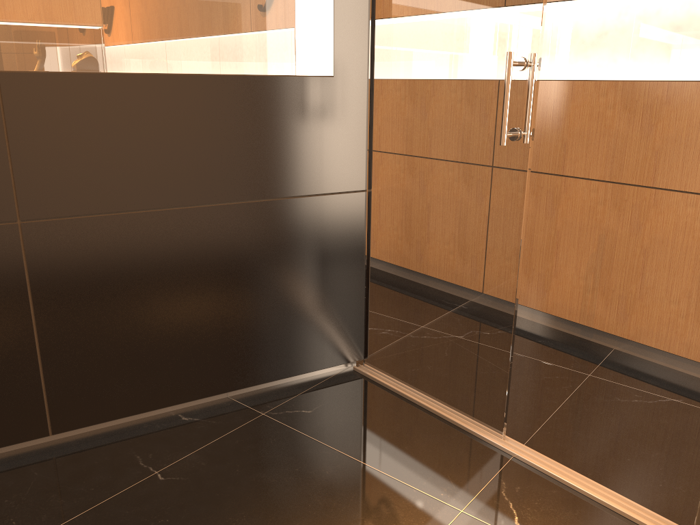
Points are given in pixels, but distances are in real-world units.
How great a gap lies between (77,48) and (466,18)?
55.7 inches

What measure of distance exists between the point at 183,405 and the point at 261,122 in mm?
1309

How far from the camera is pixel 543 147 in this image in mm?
3471

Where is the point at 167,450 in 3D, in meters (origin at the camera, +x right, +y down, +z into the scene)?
(-0.73, 0.76, 2.43)

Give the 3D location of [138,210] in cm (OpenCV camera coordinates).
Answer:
(-83, -20, 239)

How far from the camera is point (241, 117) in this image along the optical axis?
249cm

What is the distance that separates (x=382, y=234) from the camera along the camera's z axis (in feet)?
9.33

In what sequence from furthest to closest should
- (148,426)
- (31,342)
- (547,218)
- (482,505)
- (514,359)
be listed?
1. (547,218)
2. (514,359)
3. (148,426)
4. (31,342)
5. (482,505)

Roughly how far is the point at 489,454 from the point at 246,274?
49.9 inches

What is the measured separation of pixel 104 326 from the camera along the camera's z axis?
2.43m

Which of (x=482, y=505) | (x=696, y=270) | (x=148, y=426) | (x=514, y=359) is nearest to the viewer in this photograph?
(x=482, y=505)

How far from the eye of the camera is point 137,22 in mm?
2215

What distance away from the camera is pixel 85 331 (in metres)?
2.40

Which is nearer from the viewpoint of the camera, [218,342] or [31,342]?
[31,342]

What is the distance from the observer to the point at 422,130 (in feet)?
8.33

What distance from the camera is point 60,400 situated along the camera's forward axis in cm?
242

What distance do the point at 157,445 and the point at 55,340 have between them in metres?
0.58

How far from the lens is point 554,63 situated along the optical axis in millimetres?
3334

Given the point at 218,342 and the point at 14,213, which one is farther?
the point at 218,342

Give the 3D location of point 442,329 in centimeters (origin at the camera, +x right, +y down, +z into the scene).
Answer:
(41, 29, 265)

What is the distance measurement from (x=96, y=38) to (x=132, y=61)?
0.14 m

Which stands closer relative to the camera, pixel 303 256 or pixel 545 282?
pixel 303 256

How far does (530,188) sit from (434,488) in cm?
201
